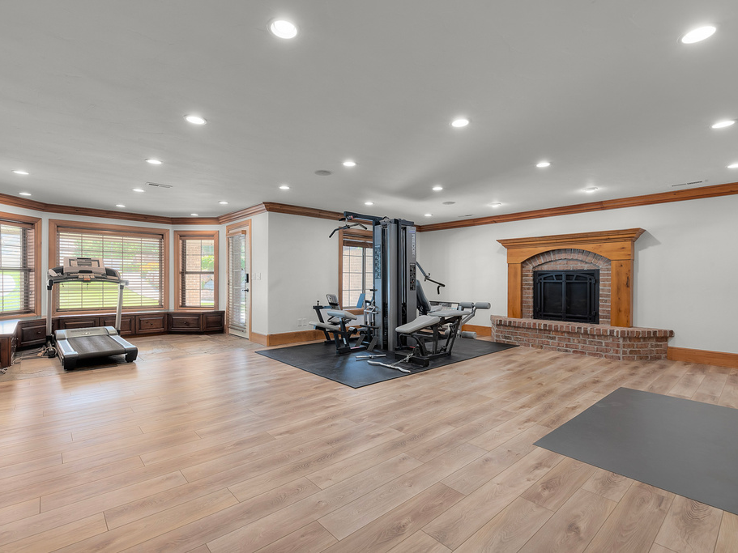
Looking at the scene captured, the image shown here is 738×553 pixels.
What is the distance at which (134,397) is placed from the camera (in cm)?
367

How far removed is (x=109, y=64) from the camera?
2145 mm

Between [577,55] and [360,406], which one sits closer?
[577,55]

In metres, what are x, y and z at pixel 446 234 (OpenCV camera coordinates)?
(1.83, -0.99, 8.61)

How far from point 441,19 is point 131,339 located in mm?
7770

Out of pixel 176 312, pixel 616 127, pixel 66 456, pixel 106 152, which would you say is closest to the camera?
pixel 66 456

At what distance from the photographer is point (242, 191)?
18.0 ft

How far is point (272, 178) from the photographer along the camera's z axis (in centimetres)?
475

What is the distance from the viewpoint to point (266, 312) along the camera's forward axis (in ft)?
21.1

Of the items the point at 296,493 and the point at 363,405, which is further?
the point at 363,405

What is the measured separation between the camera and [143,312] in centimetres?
747

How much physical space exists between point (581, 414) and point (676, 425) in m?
0.69

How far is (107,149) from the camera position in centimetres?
363

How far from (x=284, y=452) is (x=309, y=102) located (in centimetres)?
249

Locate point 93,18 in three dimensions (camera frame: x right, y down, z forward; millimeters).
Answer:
(-1329, -1246, 1748)

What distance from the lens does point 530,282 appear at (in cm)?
712

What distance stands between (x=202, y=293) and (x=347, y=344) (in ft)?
13.4

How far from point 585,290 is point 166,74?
22.2 ft

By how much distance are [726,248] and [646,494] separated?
15.9 feet

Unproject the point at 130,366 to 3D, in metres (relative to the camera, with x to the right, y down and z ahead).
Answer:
(-3.28, 1.23, 4.98)

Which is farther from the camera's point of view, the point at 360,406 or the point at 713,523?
the point at 360,406

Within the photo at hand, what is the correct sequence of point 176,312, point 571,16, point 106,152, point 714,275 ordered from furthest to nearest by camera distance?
point 176,312, point 714,275, point 106,152, point 571,16

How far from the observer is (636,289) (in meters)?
5.90
